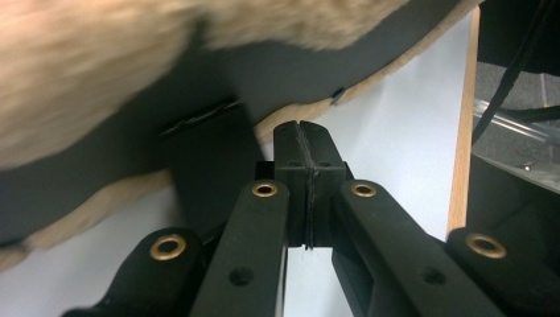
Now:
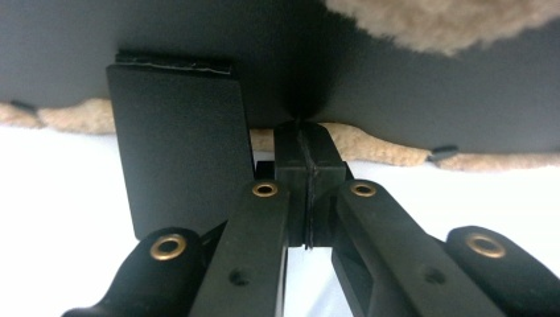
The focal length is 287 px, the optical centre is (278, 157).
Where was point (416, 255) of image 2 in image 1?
on the gripper
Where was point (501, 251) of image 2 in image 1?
on the gripper
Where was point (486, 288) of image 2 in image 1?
on the gripper
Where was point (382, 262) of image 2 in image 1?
on the gripper
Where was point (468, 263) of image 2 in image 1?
on the gripper
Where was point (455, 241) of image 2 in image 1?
on the gripper
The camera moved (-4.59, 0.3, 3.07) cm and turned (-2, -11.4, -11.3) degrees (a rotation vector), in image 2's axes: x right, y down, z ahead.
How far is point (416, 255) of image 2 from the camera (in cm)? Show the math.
In image 1: it moves with the camera, so can't triangulate
Estimated depth ≈ 5.6 cm
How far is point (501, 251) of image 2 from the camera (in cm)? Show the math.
In image 1: it moves with the camera, so can't triangulate
Estimated depth ≈ 5.9 cm
